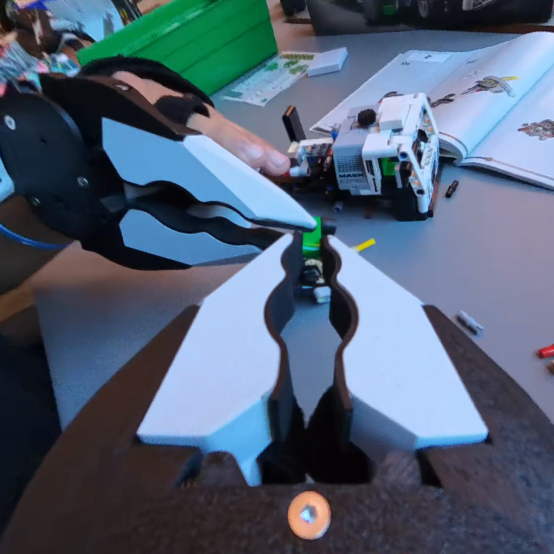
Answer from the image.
In terms of depth, which comes first from the camera: the spot at (484, 165) or the spot at (77, 280)?
[1] the spot at (77, 280) [2] the spot at (484, 165)
[2]
Compute the depth of the spot at (343, 227) in camera coordinates.
[1] 18.9 cm [2] 42.8 cm [3] 28.4 cm
[3]
Distance from camera: which is greater, the spot at (356, 263) or the spot at (549, 118)?
[1] the spot at (549, 118) [2] the spot at (356, 263)
[1]
The spot at (468, 222) and the spot at (32, 38): which one is nearer to the camera?
[1] the spot at (468, 222) [2] the spot at (32, 38)
[1]
how far away is the spot at (32, 38) from the spot at (549, 118)
[1] 137.9 cm [2] 254.1 cm
[1]
